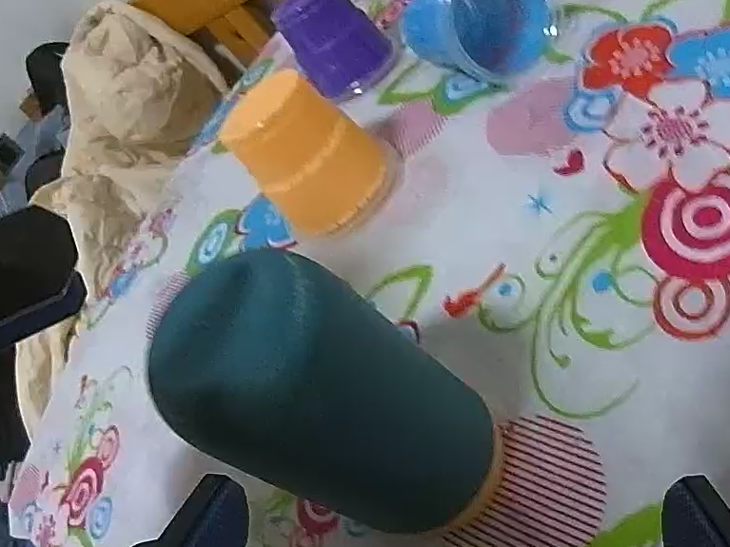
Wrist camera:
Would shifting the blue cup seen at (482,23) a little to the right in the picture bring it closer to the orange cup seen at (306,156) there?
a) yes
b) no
b) no
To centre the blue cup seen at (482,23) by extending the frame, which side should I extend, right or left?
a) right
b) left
a) right
